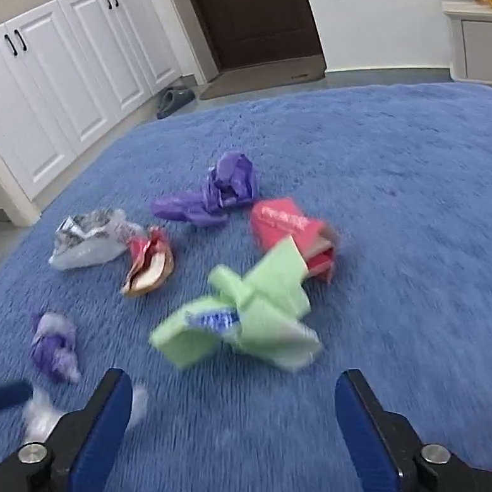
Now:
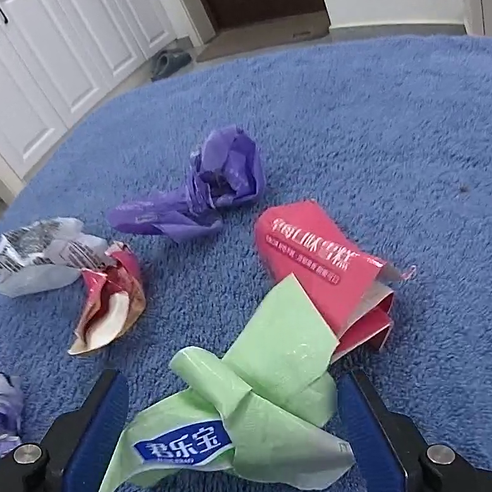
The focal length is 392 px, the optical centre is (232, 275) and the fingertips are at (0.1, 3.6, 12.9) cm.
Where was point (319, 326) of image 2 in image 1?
[297, 258]
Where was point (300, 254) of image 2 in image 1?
[278, 224]
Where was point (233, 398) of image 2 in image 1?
[244, 294]
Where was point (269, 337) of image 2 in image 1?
[268, 265]
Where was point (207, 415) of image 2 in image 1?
[227, 304]
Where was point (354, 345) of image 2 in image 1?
[313, 272]
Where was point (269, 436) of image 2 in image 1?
[264, 321]
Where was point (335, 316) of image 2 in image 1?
[303, 253]
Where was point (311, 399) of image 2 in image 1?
[291, 300]
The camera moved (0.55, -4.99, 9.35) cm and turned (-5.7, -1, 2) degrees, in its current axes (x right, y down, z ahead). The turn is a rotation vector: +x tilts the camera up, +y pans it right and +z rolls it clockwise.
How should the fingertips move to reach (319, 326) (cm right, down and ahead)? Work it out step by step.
In image 1: (297, 258)
Lens distortion: small
Without the rotation = (297, 258) rotated by (5.7, 1, -2) degrees = (303, 216)
Parallax in y = 216 - 326 = -110 px
Pixels from centre = 216 - 275 = -59 px
Depth = (focal length × move down - pixels from centre × move ahead) / parallax = (392 × (-4.99) - (-59) × 9.35) / (-110) = (-1956.08 - (-551.65)) / (-110) = -1404.43 / (-110) = 12.8 cm
Right of the camera = (x - centre x) × depth / focal length = (319 - 232) × 12.8 / 392 = 2.8 cm
Down from the camera = (y - centre y) × depth / focal length = (326 - 275) × 12.8 / 392 = 1.7 cm
From the fingertips = (right, down, depth) - fingertips = (2.8, 1.7, 12.8) - (0.1, 3.6, 12.9) = (2.7, -1.9, -0.1) cm
If I closed now, would that point be between the fingertips? no
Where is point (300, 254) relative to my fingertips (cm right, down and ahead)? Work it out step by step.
In image 1: (278, 224)
Lens distortion: small
Without the rotation = (278, 224) rotated by (5.7, 1, -2) degrees = (283, 182)
Parallax in y = 182 - 254 = -72 px
Pixels from centre = 182 - 275 = -93 px
Depth = (focal length × move down - pixels from centre × move ahead) / parallax = (392 × (-4.99) - (-93) × 9.35) / (-72) = (-1956.08 - (-869.55)) / (-72) = -1086.53 / (-72) = 15.1 cm
Right of the camera = (x - centre x) × depth / focal length = (300 - 232) × 15.1 / 392 = 2.6 cm
Down from the camera = (y - centre y) × depth / focal length = (254 - 275) × 15.1 / 392 = -0.8 cm
From the fingertips = (right, down, depth) - fingertips = (2.6, -0.8, 15.1) - (0.1, 3.6, 12.9) = (2.5, -4.4, 2.2) cm
If I closed now, would that point be between the fingertips? no
